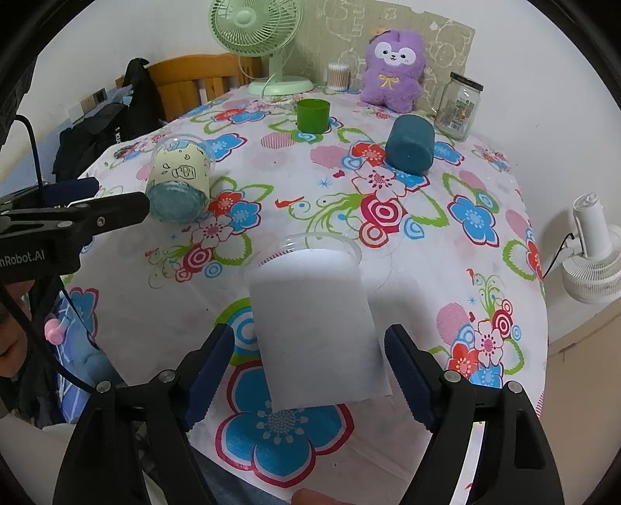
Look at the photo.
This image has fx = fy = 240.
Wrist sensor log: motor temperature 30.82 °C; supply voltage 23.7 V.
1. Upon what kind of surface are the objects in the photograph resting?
They are resting on a table covered with a white cloth that has a colourful floral pattern.
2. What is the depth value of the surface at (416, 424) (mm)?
About 125 millimetres.
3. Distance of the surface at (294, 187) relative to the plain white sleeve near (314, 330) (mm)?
Close to 185 millimetres.
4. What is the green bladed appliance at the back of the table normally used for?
It is a fan, which is normally used to move air and keep people cool.
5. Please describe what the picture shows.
The picture shows a black gripper facing a table with a floral cloth, on which there are cups, a jar, a plain white item, a purple plush toy and a green fan.
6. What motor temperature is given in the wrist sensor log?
30.82 °C
